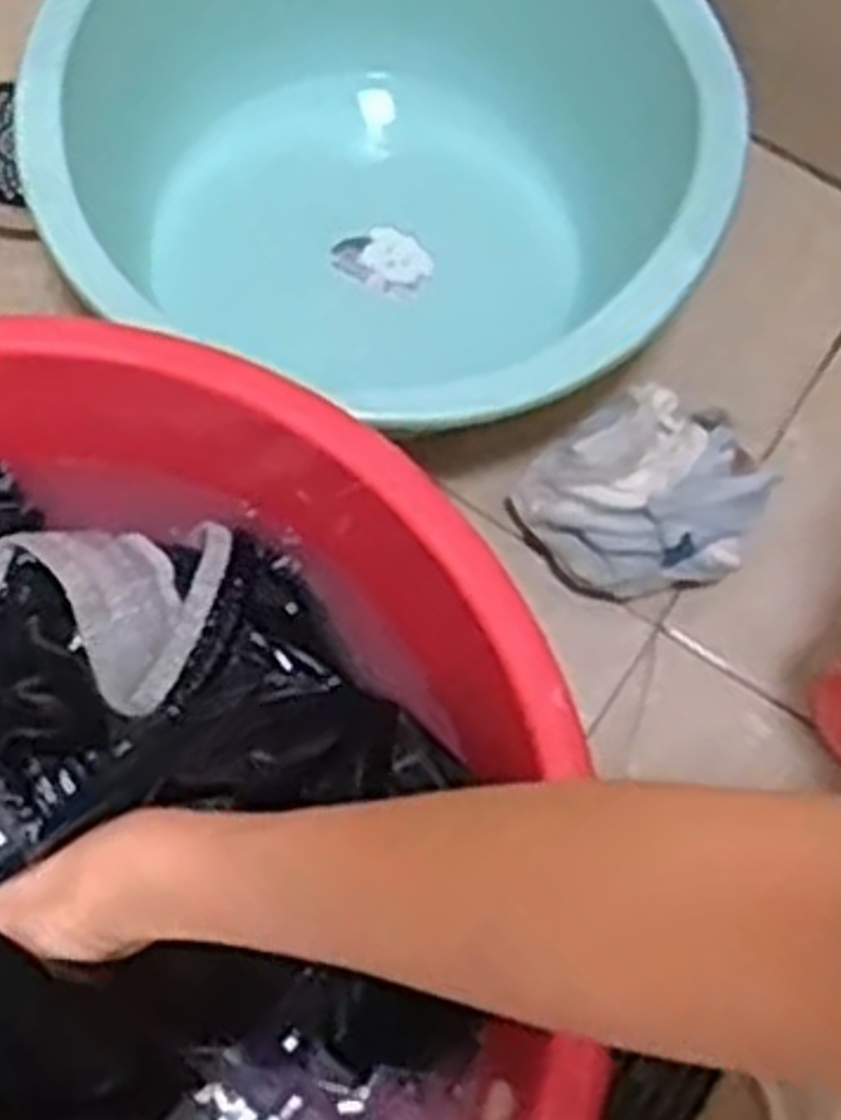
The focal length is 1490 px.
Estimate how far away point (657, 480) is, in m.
0.758
